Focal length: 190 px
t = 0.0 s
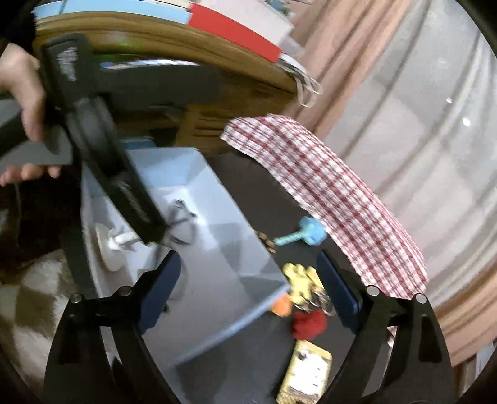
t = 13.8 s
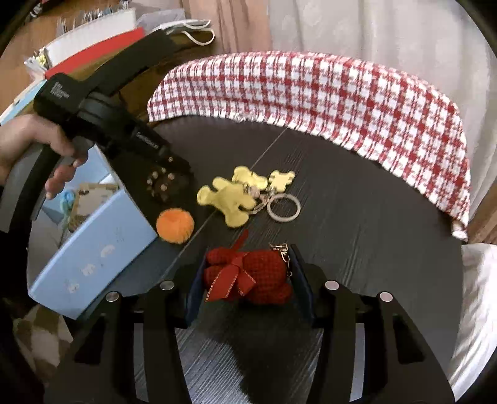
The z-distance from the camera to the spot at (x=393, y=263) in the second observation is 0.131 m.
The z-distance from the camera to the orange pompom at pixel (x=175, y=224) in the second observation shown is 0.166 m.
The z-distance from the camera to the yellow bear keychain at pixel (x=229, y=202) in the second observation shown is 0.193 m.
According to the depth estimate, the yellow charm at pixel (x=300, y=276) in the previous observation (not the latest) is 0.261 m from the camera.
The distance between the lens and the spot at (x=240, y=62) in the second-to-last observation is 0.282 m.
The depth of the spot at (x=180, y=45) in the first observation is 0.180 m.
